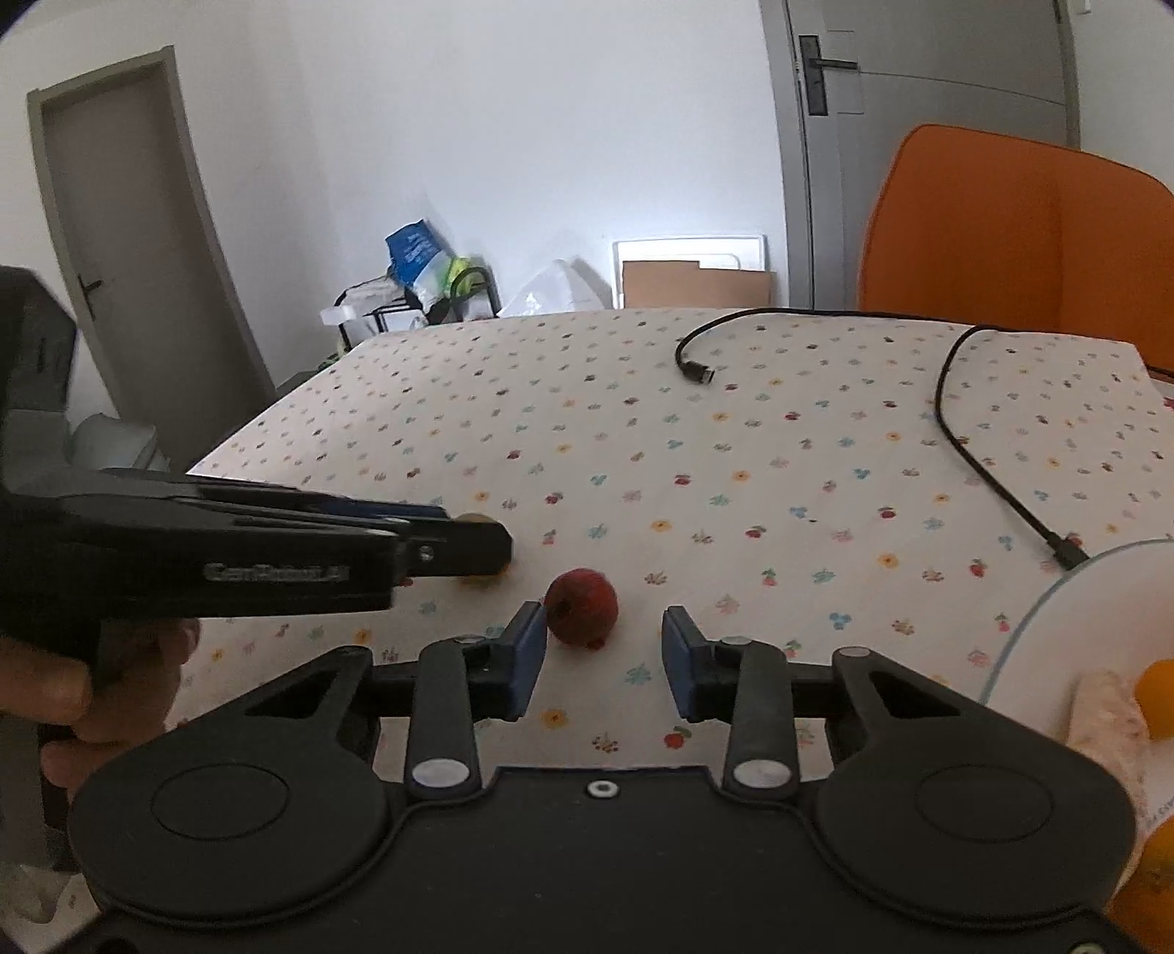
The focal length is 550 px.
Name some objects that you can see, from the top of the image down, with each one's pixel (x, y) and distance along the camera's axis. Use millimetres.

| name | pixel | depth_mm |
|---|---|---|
| blue plastic package | [419, 262] | 1613 |
| brown cardboard box | [646, 284] | 1511 |
| white plastic bag | [558, 288] | 1465 |
| dark red ball | [580, 605] | 162 |

